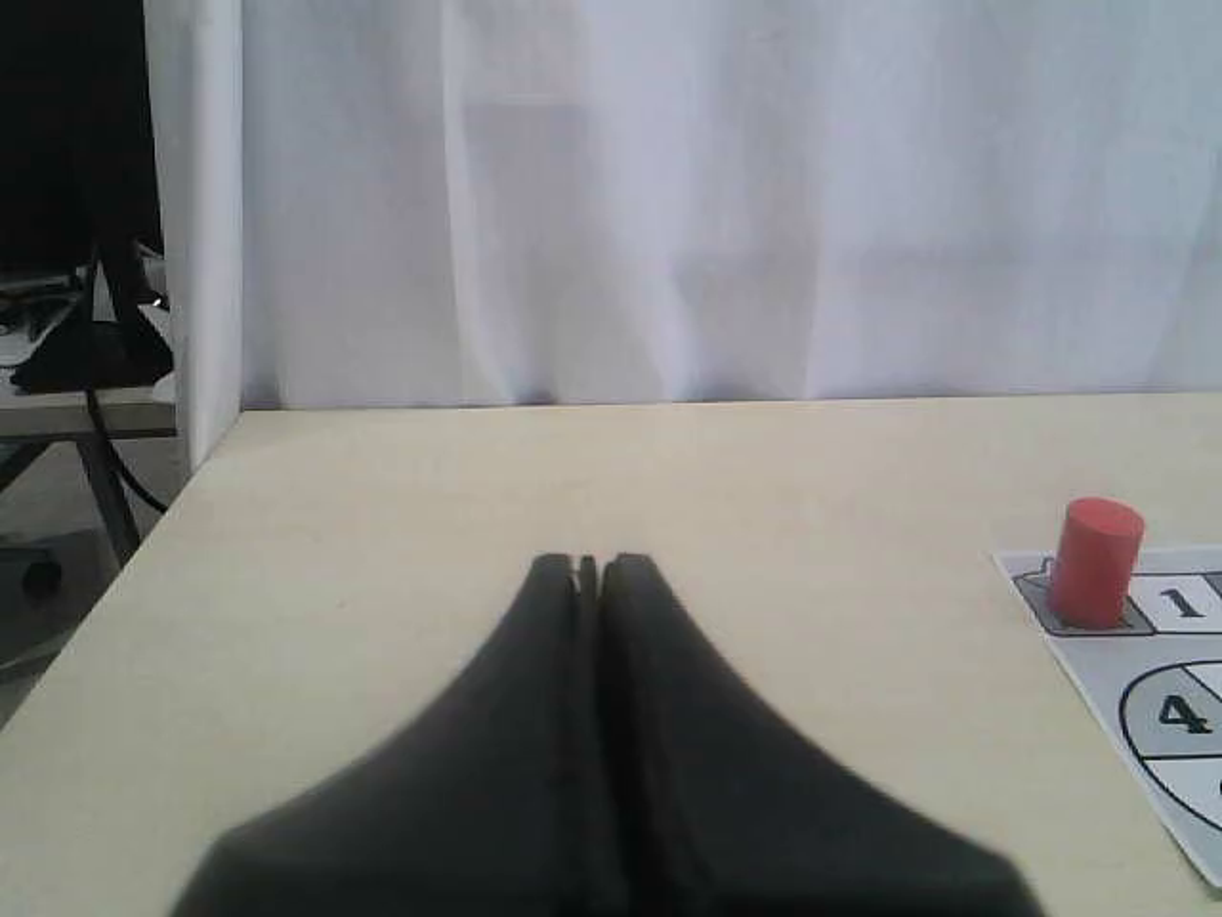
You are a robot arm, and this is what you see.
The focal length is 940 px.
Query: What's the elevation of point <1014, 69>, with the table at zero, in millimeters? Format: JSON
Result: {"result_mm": 229}
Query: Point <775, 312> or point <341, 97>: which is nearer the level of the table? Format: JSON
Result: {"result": "point <775, 312>"}
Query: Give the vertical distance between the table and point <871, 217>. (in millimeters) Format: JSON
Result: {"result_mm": 137}
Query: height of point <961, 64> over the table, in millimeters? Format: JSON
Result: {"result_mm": 233}
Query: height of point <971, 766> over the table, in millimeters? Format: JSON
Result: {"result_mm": 0}
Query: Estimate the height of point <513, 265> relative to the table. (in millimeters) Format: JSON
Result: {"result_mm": 110}
